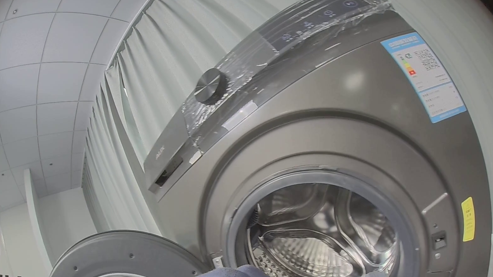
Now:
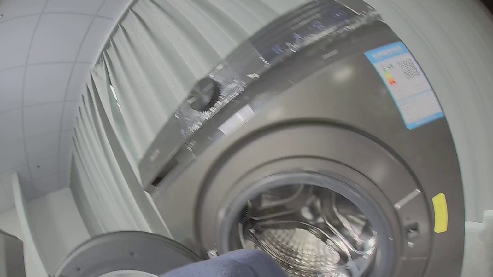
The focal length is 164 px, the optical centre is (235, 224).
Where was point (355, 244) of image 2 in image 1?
[371, 255]
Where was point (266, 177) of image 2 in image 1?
[277, 175]
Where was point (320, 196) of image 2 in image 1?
[334, 203]
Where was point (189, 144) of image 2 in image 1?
[194, 139]
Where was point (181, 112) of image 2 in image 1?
[188, 107]
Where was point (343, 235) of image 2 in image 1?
[358, 246]
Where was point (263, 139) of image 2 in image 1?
[274, 134]
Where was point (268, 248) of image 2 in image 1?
[278, 257]
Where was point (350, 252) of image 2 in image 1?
[364, 265]
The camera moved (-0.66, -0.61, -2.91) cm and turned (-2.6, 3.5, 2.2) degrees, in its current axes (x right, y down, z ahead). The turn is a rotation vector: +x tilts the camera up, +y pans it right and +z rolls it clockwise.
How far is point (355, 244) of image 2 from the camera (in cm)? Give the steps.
Same point in image 1: (371, 255)
Lens distortion: too large to triangulate
Depth ≈ 46.6 cm
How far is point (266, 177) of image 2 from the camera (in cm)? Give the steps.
Same point in image 1: (277, 175)
Lens distortion: small
With the camera's turn undone = (277, 175) rotated by (2.6, -3.5, -2.2) degrees = (265, 166)
Disparity in y = 166 - 177 = -11 px
Pixels from centre = 166 - 224 = -58 px
Depth = (focal length * move down - pixels from centre * move ahead) / disparity = (164 * (-0.61) - (-58) * (-2.91)) / (-11) = (-100.04 - 168.78) / (-11) = -268.82 / (-11) = 24.4 cm
